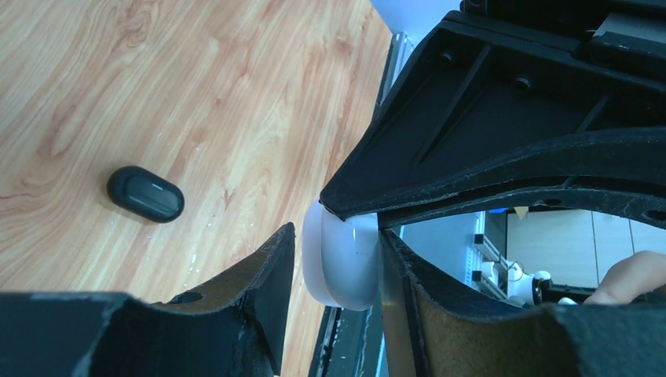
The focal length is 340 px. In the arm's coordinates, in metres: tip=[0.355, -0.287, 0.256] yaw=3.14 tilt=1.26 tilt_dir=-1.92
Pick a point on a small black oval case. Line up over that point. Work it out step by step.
Small black oval case: pixel (140, 192)
Where the gripper would land: (335, 231)
Error right in the picture ≈ -0.016 m
Error up in the picture ≈ 0.047 m
Picture right, in the arm's axes = (cos(yaw), sin(yaw)) = (cos(3.14), sin(3.14)) = (-1.000, 0.002)
Picture up, in the arm's axes = (-sin(yaw), cos(yaw)) = (-0.002, -1.000)
Move = error right × picture right + error up × picture up = -0.016 × (-1.000, 0.002) + 0.047 × (-0.002, -1.000) = (0.016, -0.047) m
New position = tip + move = (0.355, -0.287) + (0.016, -0.047) = (0.371, -0.334) m
Length of the move = √(0.016² + (-0.047)²) = 0.050 m
Already lined up (within 0.02 m)? 0.050 ≥ 0.02, so no
